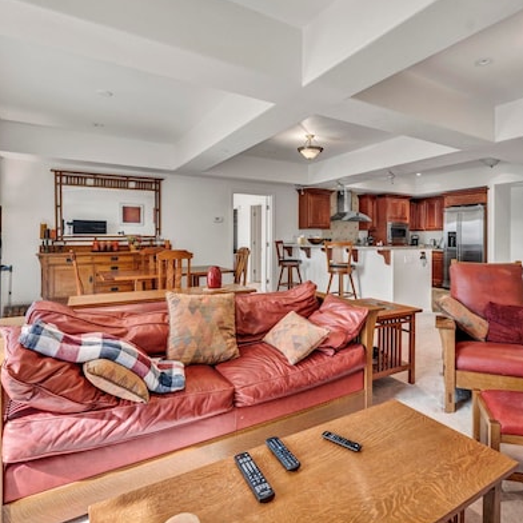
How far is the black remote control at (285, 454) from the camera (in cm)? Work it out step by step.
Edge pixels: (268, 438), (297, 471)
Physical size across the view ≈ 15.8 cm
Size in the image = √((297 − 268)² + (471 − 438)²) = 44 px
Focal length ≈ 360 px
Distance = focal length × physical size ÷ size in the image = 360 × 15.8 ÷ 44 = 129.3 cm
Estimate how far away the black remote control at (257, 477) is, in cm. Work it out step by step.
Edge pixels: (239, 453), (270, 502)
Physical size across the view ≈ 18.8 cm
Size in the image = √((270 − 239)² + (502 − 453)²) = 58 px
Distance = focal length × physical size ÷ size in the image = 360 × 18.8 ÷ 58 = 116.7 cm
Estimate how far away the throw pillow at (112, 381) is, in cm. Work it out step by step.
Edge pixels: (83, 364), (150, 397)
Physical size across the view ≈ 33.1 cm
Size in the image = √((150 − 83)² + (397 − 364)²) = 75 px
Distance = focal length × physical size ÷ size in the image = 360 × 33.1 ÷ 75 = 158.9 cm
